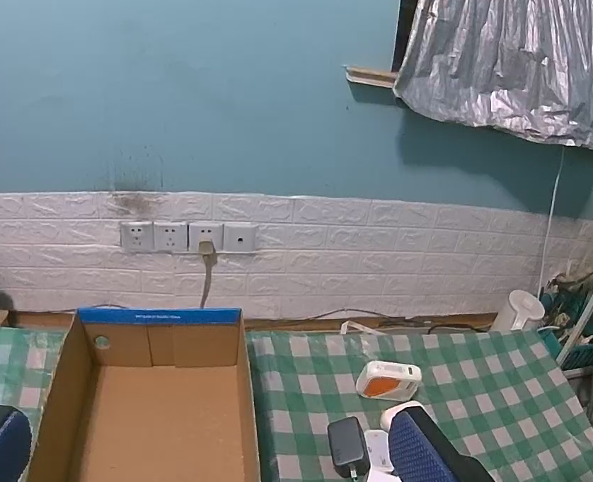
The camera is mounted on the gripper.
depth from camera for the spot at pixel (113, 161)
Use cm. around 93.4 cm
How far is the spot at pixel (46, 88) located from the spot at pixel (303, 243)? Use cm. around 74.0 cm
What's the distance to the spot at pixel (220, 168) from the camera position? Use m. around 0.994 m
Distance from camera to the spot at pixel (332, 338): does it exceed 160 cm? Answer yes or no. no
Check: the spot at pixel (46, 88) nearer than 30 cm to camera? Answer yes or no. no
